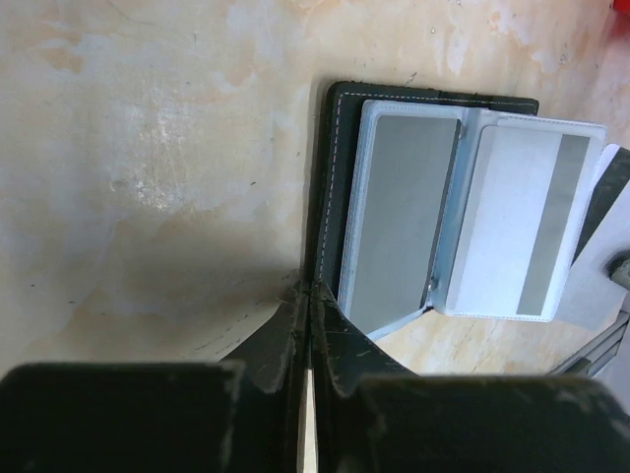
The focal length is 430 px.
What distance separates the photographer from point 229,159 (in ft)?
0.38

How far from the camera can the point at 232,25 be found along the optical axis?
0.11 metres

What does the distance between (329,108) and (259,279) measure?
58 millimetres

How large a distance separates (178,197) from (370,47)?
80mm

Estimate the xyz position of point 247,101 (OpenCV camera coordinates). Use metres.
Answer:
(-0.018, -0.037, 0.116)

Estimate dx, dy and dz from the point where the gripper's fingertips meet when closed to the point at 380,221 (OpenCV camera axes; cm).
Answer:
(2.6, -2.5, 0.7)

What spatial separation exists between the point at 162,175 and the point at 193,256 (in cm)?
2.5

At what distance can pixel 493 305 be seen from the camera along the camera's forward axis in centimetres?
19.4

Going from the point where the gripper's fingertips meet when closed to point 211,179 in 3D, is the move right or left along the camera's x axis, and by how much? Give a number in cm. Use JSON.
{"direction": "left", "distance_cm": 2.6}

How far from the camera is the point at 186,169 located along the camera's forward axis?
0.359 feet

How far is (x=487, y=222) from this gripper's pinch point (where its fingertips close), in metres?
0.09

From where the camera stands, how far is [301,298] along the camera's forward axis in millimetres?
123

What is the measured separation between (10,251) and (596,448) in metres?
0.10

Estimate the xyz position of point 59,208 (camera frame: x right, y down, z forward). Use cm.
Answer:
(-5.6, -0.6, 9.2)

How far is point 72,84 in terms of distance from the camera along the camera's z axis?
0.285 feet

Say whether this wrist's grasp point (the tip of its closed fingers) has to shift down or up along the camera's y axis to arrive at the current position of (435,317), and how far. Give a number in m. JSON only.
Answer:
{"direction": "down", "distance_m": 0.024}

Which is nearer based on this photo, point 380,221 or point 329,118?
point 329,118

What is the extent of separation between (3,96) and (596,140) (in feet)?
0.63

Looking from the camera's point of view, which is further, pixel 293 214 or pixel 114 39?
pixel 293 214

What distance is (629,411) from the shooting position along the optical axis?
2.259 feet

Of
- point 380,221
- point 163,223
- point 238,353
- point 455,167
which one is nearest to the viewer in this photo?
point 238,353

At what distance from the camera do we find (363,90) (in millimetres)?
137

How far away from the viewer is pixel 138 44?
0.09 m

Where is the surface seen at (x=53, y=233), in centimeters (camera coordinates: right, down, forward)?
(-5.8, -0.1, 9.3)

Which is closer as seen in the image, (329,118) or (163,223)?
(163,223)

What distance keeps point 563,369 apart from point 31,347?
1.705 feet

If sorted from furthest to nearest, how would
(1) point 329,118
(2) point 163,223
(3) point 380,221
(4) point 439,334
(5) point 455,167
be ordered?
(4) point 439,334, (5) point 455,167, (3) point 380,221, (1) point 329,118, (2) point 163,223
